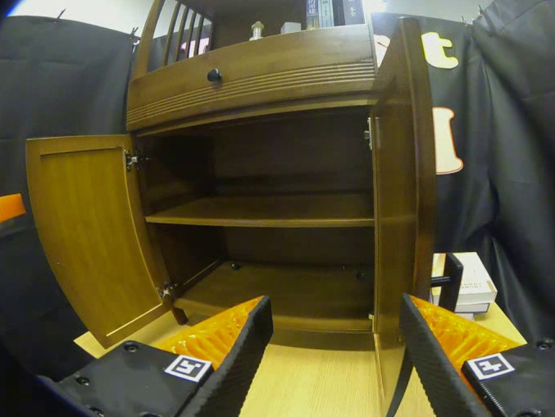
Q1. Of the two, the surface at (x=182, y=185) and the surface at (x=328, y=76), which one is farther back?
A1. the surface at (x=182, y=185)

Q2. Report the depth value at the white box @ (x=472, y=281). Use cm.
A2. 51.3 cm

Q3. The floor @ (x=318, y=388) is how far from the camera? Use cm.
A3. 42.1 cm

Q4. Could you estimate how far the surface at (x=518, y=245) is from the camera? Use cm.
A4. 69.3 cm

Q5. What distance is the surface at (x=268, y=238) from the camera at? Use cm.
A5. 86.4 cm

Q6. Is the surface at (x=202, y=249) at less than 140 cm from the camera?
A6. yes

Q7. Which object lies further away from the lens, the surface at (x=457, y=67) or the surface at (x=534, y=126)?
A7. the surface at (x=457, y=67)

